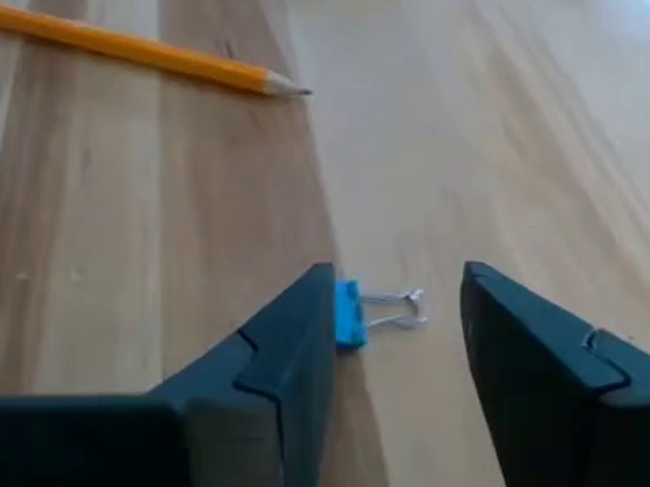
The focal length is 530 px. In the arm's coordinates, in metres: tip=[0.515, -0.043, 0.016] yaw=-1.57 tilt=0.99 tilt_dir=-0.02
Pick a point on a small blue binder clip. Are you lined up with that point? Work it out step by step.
Small blue binder clip: pixel (349, 315)
Where the gripper would land if lowered vertically: (397, 326)
Error right in the picture ≈ -0.012 m
Error up in the picture ≈ 0.001 m
Picture right, in the arm's axes = (cos(yaw), sin(yaw)) = (cos(-1.57), sin(-1.57)) = (0.001, -1.000)
Picture up, in the arm's axes = (-sin(yaw), cos(yaw)) = (1.000, 0.001)
Move = error right × picture right + error up × picture up = -0.012 × (0.001, -1.000) + 0.001 × (1.000, 0.001) = (0.001, 0.012) m
Target = tip + move = (0.515, -0.043) + (0.001, 0.012) = (0.516, -0.031) m
Distance to move = √(0.001² + 0.012²) = 0.012 m
Lined up (within 0.02 m)? 0.012 < 0.02, so yes
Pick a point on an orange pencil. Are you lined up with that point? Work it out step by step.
Orange pencil: pixel (70, 28)
Where the gripper would land if lowered vertically: (397, 326)
Error right in the picture ≈ -0.102 m
Error up in the picture ≈ 0.094 m
Picture right, in the arm's axes = (cos(yaw), sin(yaw)) = (cos(-1.57), sin(-1.57)) = (0.001, -1.000)
Picture up, in the arm's axes = (-sin(yaw), cos(yaw)) = (1.000, 0.001)
Move = error right × picture right + error up × picture up = -0.102 × (0.001, -1.000) + 0.094 × (1.000, 0.001) = (0.094, 0.102) m
Target = tip + move = (0.515, -0.043) + (0.094, 0.102) = (0.609, 0.059) m
Distance to move = √(0.094² + 0.102²) = 0.139 m
Lined up (within 0.02 m)? 0.139 ≥ 0.02, so no
